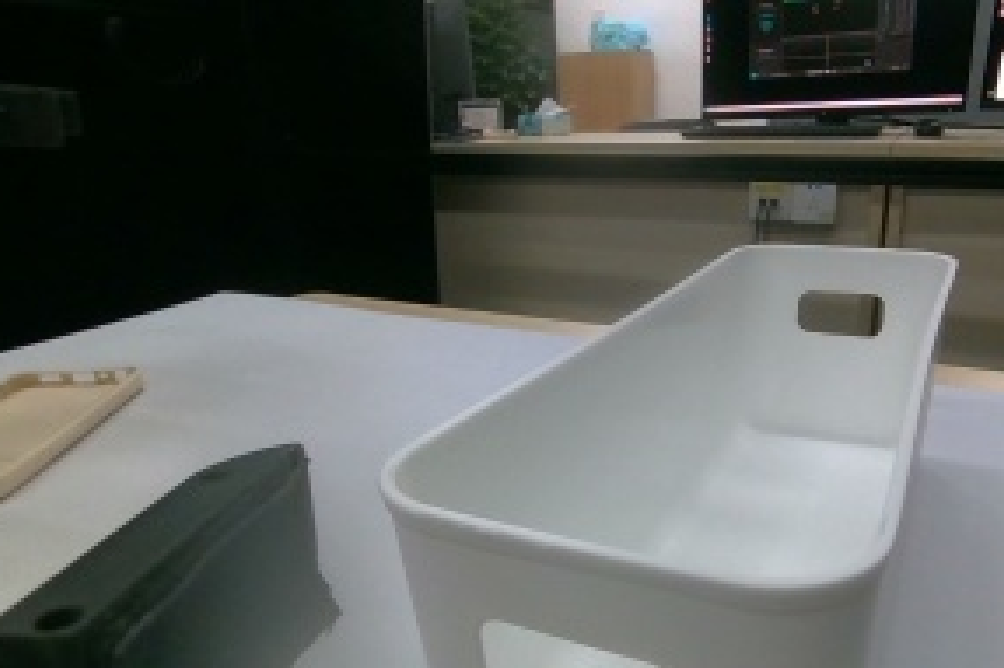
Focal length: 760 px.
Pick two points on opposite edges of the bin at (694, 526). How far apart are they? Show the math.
True size ≈ 9.0 cm
Opposite edges: (397, 542), (897, 542)
Apparent size = 897 - 397 = 500 px
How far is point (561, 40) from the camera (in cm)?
428.5
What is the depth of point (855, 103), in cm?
172.6
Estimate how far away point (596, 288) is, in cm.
177.7
